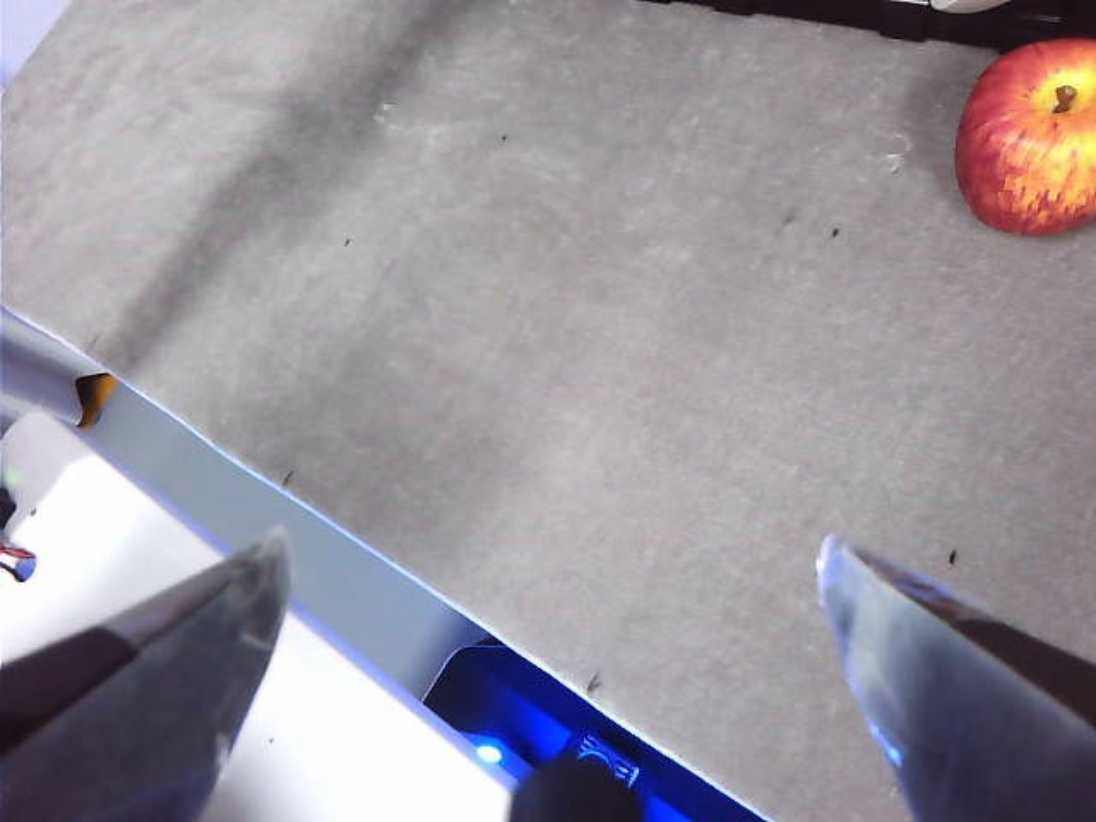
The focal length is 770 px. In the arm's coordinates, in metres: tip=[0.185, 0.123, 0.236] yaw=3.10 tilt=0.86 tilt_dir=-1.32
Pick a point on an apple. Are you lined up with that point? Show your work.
Apple: at (1028, 132)
Spot straight below the gripper: (722, 688)
Gap right in the picture ≈ 0.144 m
Gap up in the picture ≈ 0.198 m
Picture right, in the arm's axes = (cos(yaw), sin(yaw)) = (cos(3.10), sin(3.10)) = (-0.999, 0.042)
Picture up, in the arm's axes = (-sin(yaw), cos(yaw)) = (-0.042, -0.999)
Move = gap right * picture right + gap up * picture up = 0.144 * (-0.999, 0.042) + 0.198 * (-0.042, -0.999) = (-0.152, -0.192) m
Target = tip + move = (0.185, 0.123) + (-0.152, -0.192) = (0.033, -0.069) m
Distance to move = sqrt((-0.152)^2 + (-0.192)^2) = 0.245 m
Lined up (within 0.02 m)? 0.245 >= 0.02, so no
